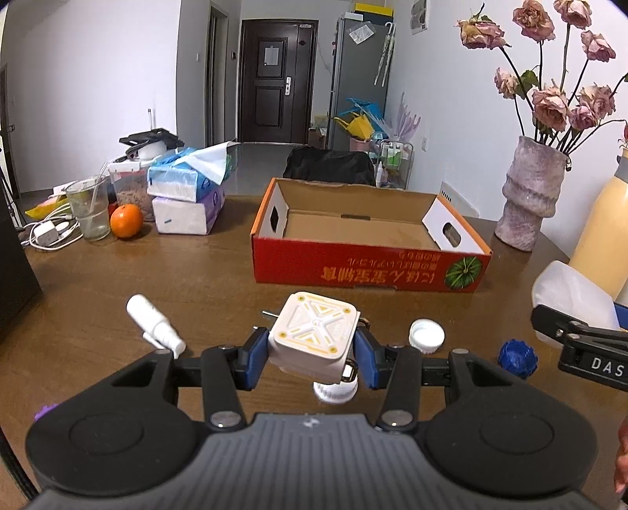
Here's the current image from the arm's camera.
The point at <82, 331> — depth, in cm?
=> 27.6 cm
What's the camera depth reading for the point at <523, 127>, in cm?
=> 78.1 cm
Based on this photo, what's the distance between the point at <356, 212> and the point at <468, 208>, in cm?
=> 92.4 cm
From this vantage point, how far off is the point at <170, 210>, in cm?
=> 45.2 cm
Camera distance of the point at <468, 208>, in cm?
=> 122.2 cm
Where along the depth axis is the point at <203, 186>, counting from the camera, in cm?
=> 44.6 cm
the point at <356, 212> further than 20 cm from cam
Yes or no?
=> yes
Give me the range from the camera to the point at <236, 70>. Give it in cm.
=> 378.2 cm
